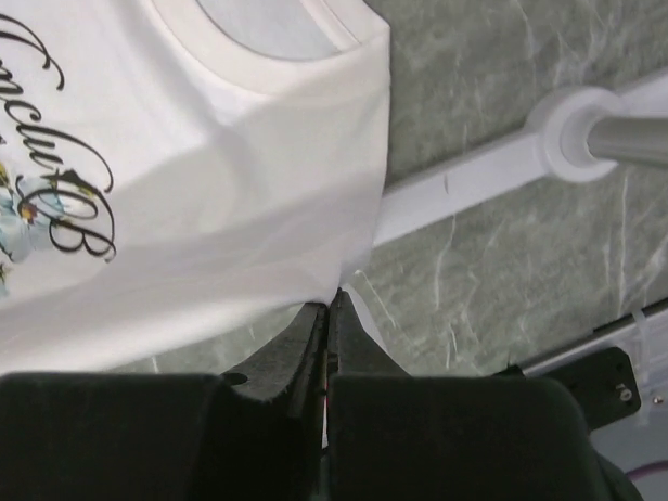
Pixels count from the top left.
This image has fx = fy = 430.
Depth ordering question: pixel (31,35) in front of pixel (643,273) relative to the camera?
yes
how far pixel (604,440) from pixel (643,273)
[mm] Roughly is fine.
166mm
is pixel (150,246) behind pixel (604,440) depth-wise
no
